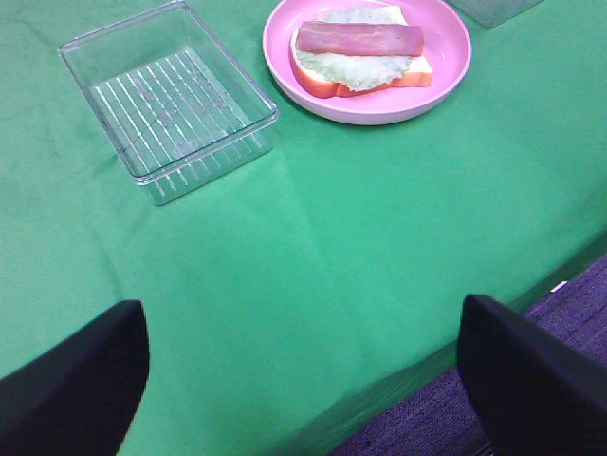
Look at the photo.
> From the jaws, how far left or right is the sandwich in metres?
right: 0.059 m
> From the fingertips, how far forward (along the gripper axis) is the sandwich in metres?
0.390 m
